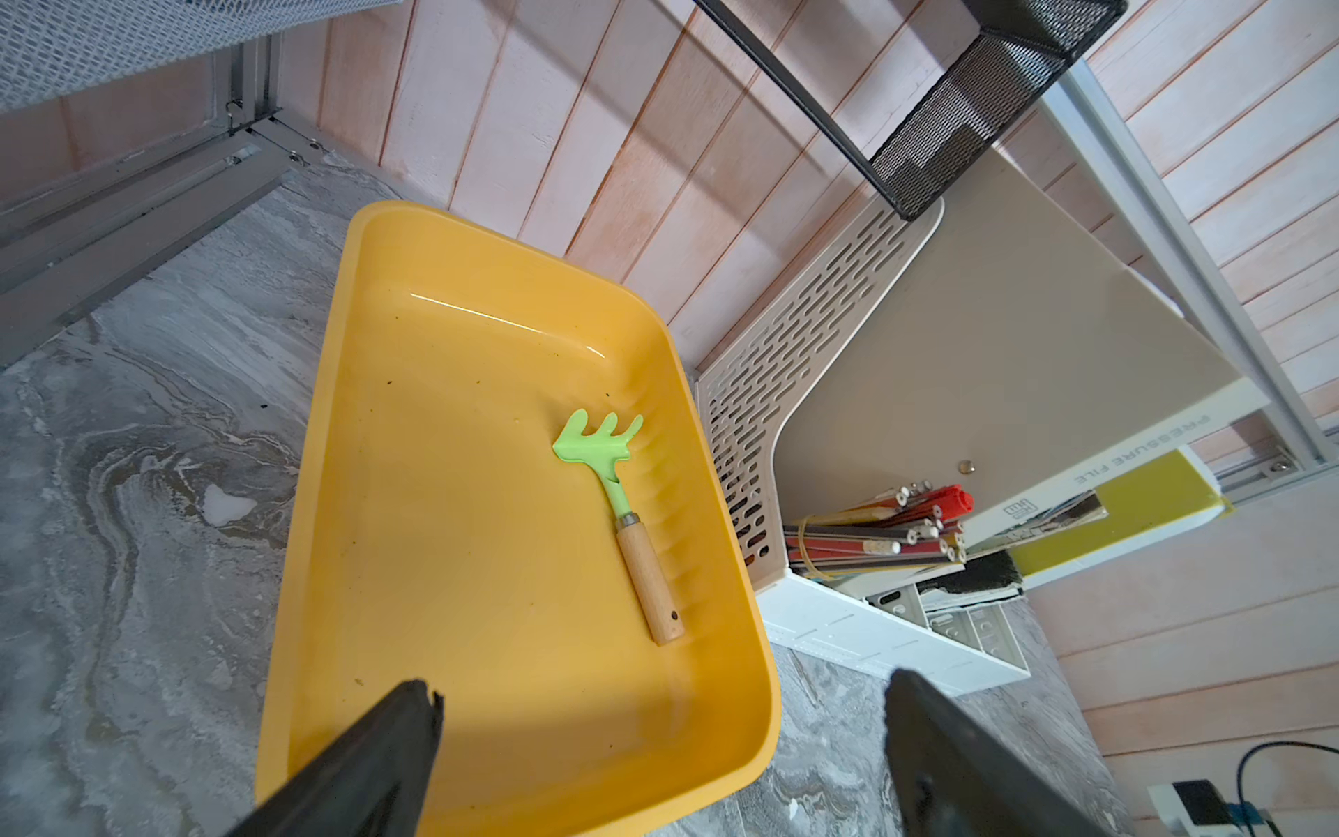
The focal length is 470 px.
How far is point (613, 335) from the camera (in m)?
0.440
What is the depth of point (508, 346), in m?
0.392
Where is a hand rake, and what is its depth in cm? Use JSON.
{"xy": [618, 506], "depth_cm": 35.6}
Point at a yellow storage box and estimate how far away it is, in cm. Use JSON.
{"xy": [448, 470], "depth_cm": 30.4}
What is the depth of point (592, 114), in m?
0.417
